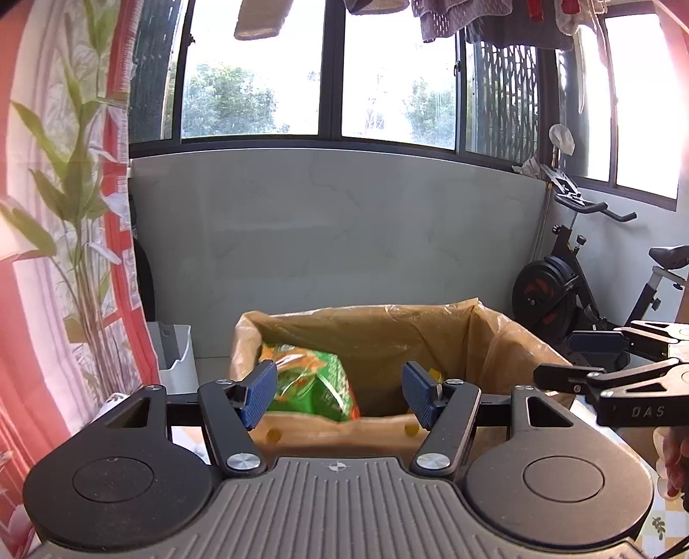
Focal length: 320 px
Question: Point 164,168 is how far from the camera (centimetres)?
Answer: 116

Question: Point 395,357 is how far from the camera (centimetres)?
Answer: 39

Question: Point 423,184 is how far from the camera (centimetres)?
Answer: 146

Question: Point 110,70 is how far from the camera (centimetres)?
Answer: 41

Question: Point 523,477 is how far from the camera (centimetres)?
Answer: 5

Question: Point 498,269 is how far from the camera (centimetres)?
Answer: 173

